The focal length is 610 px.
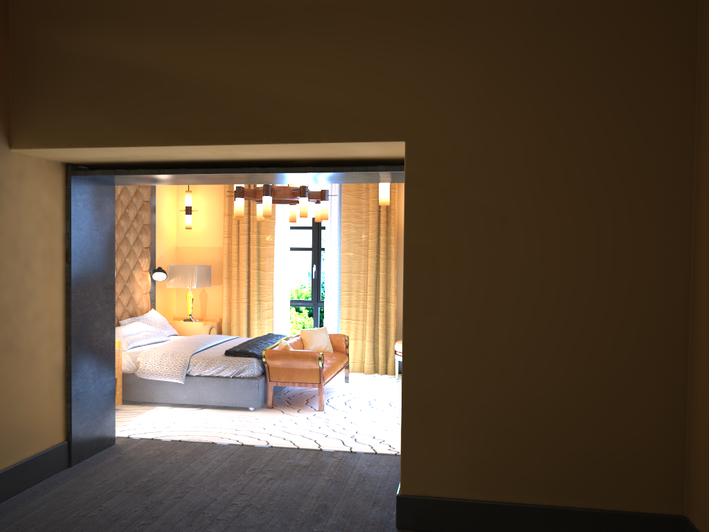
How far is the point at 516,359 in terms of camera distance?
11.1 ft

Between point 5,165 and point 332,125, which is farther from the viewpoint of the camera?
point 5,165

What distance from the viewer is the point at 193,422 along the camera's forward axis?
569cm

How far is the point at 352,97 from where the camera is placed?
349 centimetres

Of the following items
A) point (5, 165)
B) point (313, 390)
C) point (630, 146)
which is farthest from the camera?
point (313, 390)

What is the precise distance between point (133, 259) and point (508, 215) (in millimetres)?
5418

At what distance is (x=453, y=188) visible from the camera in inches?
134

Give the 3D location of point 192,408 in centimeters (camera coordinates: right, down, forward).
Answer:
(-164, 131, 621)

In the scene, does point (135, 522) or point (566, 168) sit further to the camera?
point (135, 522)

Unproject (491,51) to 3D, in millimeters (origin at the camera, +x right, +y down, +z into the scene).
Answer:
(751, -1241, 3354)

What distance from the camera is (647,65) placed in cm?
323

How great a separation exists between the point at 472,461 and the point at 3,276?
3.05 m

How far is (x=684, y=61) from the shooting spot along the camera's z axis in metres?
3.19

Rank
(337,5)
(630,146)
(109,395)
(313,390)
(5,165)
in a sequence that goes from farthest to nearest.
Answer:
(313,390), (109,395), (5,165), (337,5), (630,146)

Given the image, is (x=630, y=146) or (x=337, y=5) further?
(x=337, y=5)

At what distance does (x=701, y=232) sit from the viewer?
3.11m

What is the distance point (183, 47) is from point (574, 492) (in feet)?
11.1

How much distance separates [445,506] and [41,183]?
10.9ft

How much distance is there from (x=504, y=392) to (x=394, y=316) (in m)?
4.73

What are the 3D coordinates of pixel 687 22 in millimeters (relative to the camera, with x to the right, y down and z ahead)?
(1730, -1330, 3185)

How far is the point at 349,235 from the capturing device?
823cm

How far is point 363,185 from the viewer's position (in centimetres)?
819

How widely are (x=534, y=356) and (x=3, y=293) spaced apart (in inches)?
127
